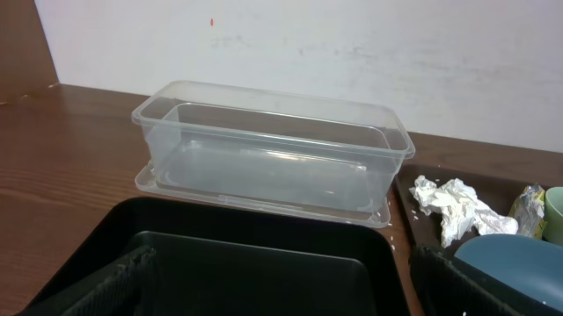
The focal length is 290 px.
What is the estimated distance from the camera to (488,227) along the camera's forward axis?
34.0cm

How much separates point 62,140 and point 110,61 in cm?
23.8

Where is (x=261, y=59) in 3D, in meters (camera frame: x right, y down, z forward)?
(-0.045, -0.200, 0.573)

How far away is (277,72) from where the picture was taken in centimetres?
58.4

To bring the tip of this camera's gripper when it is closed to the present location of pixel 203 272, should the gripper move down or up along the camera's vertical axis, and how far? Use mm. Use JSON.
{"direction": "down", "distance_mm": 75}

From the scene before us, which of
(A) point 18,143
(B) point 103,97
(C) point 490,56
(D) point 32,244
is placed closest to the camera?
(D) point 32,244

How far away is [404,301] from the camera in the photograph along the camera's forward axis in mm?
214

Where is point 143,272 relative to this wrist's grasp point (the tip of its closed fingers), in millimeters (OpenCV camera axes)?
(-41, 0, -10)

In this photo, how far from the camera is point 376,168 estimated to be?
0.32 meters

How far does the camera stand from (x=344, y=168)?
32.7 cm

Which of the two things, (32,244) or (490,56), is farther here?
(490,56)

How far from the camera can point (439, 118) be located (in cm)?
60.2

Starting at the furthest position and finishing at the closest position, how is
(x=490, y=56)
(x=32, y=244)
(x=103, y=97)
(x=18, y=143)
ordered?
(x=103, y=97) → (x=490, y=56) → (x=18, y=143) → (x=32, y=244)

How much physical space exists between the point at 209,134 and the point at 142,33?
0.39 metres

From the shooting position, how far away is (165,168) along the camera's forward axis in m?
0.36

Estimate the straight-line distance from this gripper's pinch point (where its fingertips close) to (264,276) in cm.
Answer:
19.7

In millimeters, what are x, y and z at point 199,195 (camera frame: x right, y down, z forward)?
(-107, 46, 362)

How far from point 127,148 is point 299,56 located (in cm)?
35.2

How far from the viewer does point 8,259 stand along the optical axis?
0.863 feet

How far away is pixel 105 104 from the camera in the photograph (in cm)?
57.8

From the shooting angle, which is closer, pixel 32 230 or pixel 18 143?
pixel 32 230

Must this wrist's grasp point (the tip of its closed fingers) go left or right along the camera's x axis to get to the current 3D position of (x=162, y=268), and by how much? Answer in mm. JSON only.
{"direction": "left", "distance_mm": 114}

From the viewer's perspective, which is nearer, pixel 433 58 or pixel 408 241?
pixel 408 241

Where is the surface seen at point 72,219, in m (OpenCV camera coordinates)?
(-0.233, 0.067, 0.312)

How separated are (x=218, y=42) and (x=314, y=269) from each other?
18.44 inches

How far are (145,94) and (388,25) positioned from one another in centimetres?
52.4

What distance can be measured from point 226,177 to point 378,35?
0.40m
